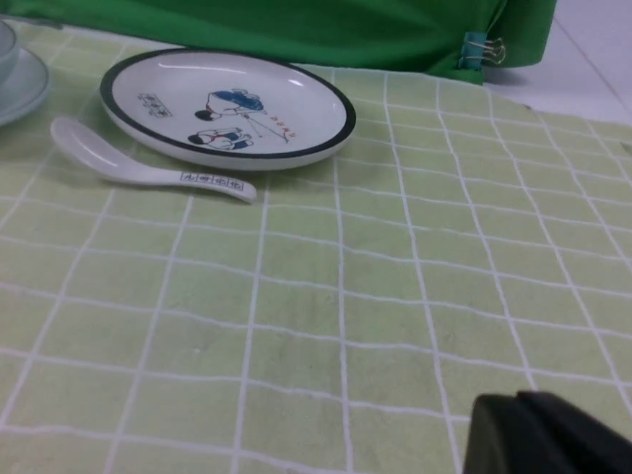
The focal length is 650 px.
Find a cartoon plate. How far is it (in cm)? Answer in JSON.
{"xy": [230, 110], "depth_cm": 50.0}
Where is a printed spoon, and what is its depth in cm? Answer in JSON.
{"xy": [85, 147], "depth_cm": 43.0}
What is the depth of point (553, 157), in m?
0.544
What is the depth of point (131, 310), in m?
0.330
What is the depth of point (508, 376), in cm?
33.0
